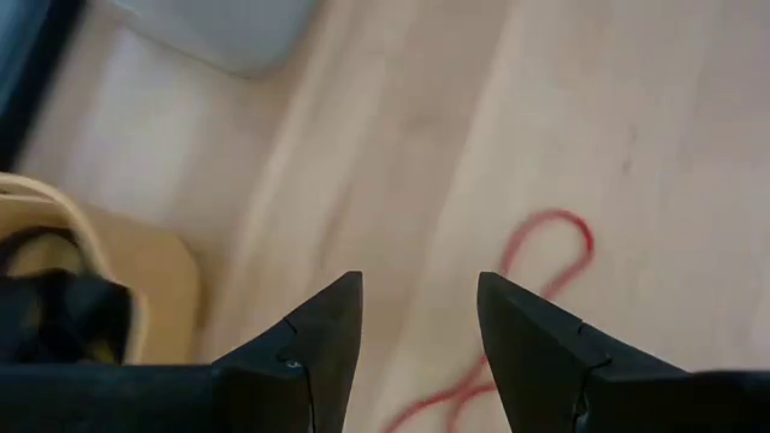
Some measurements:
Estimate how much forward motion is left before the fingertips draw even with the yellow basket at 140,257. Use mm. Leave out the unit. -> 41
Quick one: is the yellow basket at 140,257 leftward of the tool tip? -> Yes.
